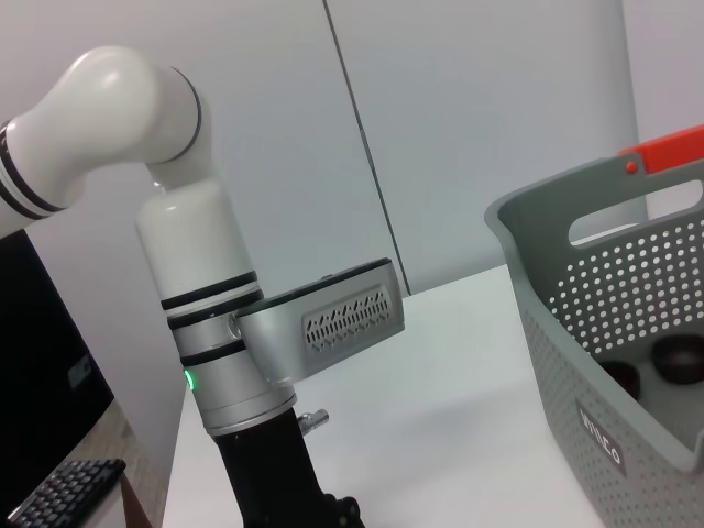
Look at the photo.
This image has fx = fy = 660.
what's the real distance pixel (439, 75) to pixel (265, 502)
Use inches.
19.7in

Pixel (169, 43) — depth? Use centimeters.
68.9cm

